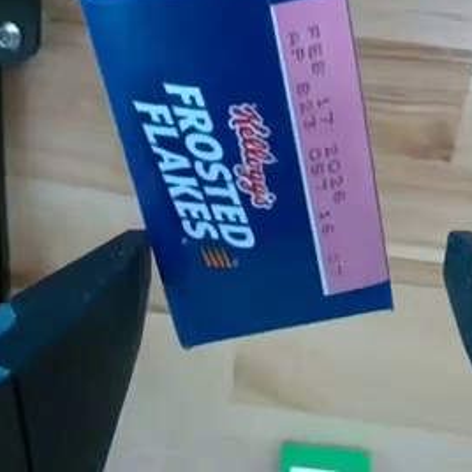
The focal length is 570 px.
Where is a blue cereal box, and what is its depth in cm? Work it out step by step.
Position in the image: (236, 138)
Endpoints: (128, 165), (365, 119)
Size in pixels = sqrt((365 - 128)^2 + (165 - 119)^2) = 241 px
Real size: about 3.9 cm
Distance = focal length * real size / size in pixels = 570 * 3.9 / 241 = 9.2 cm
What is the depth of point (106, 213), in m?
0.240
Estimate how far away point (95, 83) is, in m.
0.220
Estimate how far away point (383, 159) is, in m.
0.221
